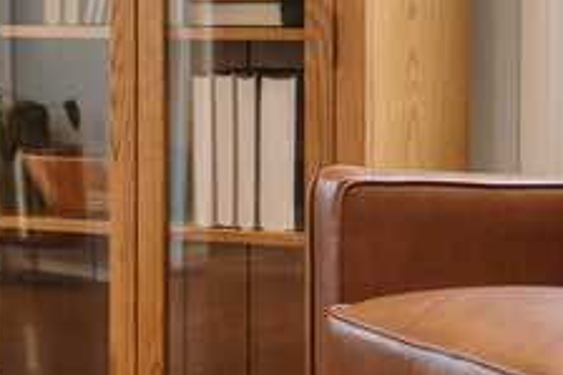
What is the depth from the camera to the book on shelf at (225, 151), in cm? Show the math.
Opposite edges: (223, 74), (225, 227)
Real span across the view ≈ 23.3 cm
Apparent span = sqrt((225 - 223)^2 + (227 - 74)^2) = 153 px
Focal length ≈ 1890 px
Depth = focal length * real span / apparent span = 1890 * 23.3 / 153 = 287.8 cm
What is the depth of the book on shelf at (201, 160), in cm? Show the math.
Opposite edges: (202, 74), (202, 227)
Real span across the view ≈ 23.3 cm
Apparent span = 227 - 74 = 153 px
Depth = focal length * real span / apparent span = 1890 * 23.3 / 153 = 287.8 cm
